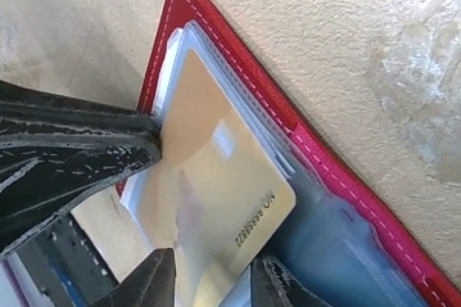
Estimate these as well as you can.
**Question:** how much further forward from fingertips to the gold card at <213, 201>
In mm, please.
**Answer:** 13 mm.

